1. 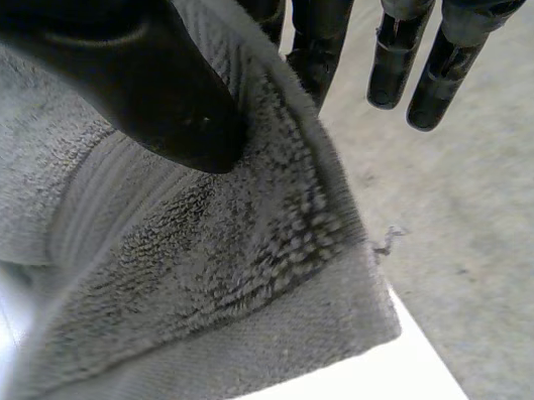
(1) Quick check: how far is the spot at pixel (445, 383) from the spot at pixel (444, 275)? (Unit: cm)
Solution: 15.9 cm.
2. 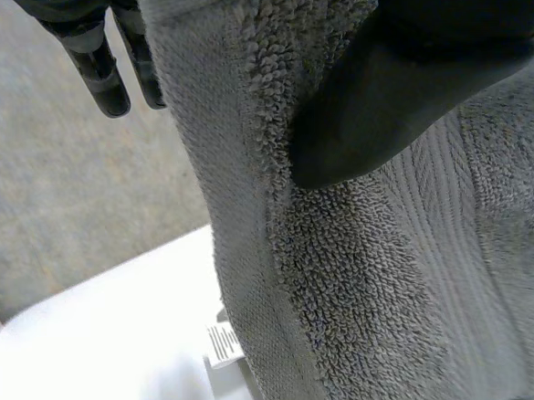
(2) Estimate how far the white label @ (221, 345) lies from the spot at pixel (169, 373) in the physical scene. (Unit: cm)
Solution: 4.6 cm.
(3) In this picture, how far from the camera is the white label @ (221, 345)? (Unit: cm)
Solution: 28.8 cm.
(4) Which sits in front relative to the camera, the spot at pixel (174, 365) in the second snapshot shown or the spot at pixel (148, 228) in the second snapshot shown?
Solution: The spot at pixel (174, 365) in the second snapshot shown.
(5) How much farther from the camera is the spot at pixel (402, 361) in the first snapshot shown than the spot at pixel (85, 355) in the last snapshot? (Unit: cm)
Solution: 18.5 cm.
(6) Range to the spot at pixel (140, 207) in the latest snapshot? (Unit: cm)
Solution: 62.2 cm.
